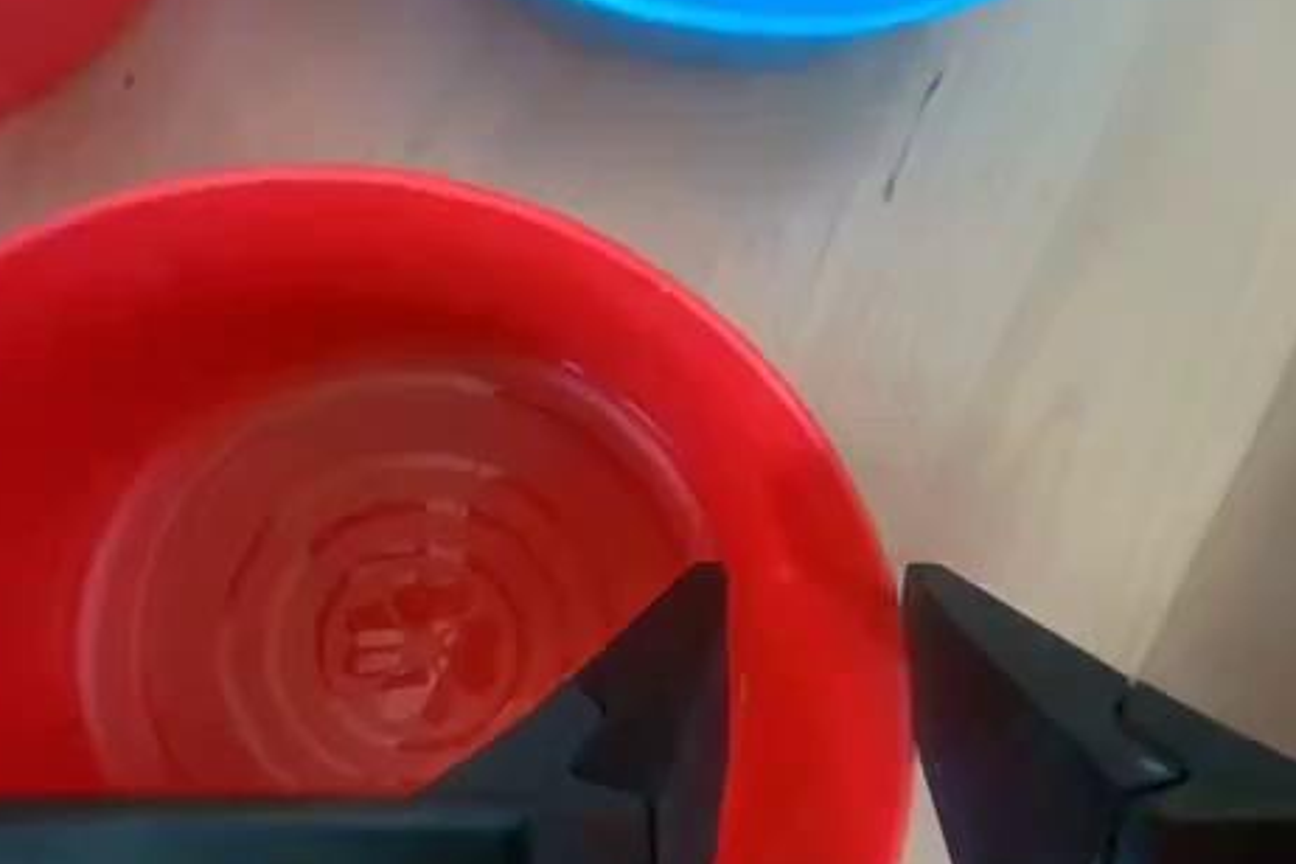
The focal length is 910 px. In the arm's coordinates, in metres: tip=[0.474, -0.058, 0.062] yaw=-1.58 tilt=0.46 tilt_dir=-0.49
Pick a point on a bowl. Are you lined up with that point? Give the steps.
Bowl: at (290, 447)
Where the gripper would land: (729, 578)
Gap right in the picture ≈ -0.066 m
Gap up in the picture ≈ 0.019 m
Picture right, in the arm's axes = (cos(yaw), sin(yaw)) = (cos(-1.58), sin(-1.58)) = (-0.009, -1.000)
Picture up, in the arm's axes = (-sin(yaw), cos(yaw)) = (1.000, -0.009)
Move = gap right × picture right + gap up × picture up = -0.066 × (-0.009, -1.000) + 0.019 × (1.000, -0.009) = (0.020, 0.066) m
Target = tip + move = (0.474, -0.058) + (0.020, 0.066) = (0.494, 0.008) m
Length of the move = √(0.020² + 0.066²) = 0.069 m
Lined up (within 0.02 m)? 0.069 ≥ 0.02, so no
